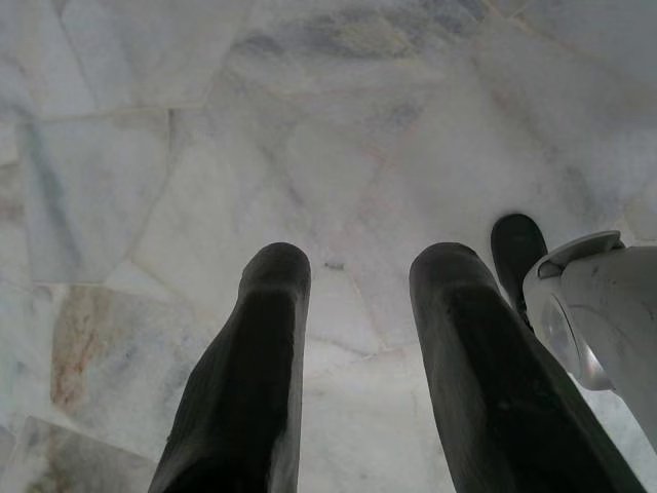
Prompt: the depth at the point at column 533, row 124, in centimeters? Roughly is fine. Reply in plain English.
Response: It's roughly 57cm from the lens.

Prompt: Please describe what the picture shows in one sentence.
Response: Two dark gripper fingers extend over a pale, veined stone floor made of irregular slabs, with a light grey object and a small black item at the right.

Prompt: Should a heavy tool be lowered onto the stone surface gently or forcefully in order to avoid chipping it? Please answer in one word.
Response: Gently

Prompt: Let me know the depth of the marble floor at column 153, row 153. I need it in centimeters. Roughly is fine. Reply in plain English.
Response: Its depth is about 71cm.

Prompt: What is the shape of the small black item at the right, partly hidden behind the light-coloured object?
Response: Elongated with a rounded end

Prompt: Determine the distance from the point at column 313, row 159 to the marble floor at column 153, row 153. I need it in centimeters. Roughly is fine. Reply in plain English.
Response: 28cm

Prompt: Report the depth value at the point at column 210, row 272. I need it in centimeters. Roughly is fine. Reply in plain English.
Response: About 70cm from the camera.

